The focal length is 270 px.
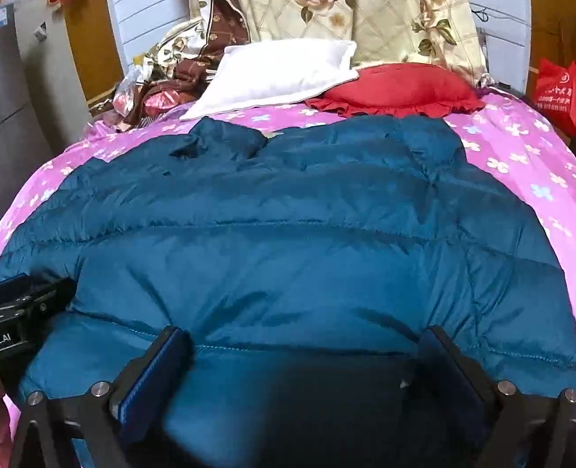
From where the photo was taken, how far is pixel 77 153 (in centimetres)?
64.6

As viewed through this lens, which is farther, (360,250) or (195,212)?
(195,212)

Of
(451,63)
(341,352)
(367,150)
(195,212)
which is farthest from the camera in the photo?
(451,63)

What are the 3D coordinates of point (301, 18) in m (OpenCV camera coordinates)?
(0.032, -0.691, 0.677)

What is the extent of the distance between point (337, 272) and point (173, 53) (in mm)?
1011

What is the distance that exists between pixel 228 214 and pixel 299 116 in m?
0.413

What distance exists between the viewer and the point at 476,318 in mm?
95

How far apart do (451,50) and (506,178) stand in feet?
1.644

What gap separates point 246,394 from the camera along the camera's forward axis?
8.8cm

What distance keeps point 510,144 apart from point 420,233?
43.2 centimetres

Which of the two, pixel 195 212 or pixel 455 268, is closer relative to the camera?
pixel 455 268

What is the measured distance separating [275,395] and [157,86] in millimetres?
972

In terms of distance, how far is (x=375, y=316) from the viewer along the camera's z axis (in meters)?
0.104

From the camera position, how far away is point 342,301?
0.351ft

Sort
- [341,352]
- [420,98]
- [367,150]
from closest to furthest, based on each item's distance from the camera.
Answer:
[341,352], [367,150], [420,98]

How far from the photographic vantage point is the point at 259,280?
0.113m

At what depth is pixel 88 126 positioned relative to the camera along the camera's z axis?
0.800 meters

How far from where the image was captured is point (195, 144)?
0.742ft

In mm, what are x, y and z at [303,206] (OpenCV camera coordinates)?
(7, -13, 133)

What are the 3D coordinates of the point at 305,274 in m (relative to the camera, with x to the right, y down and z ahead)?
(0.007, 0.017, 0.112)

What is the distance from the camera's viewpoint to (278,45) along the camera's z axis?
0.669 metres

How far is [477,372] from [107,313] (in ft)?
0.552

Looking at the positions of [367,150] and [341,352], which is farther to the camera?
[367,150]
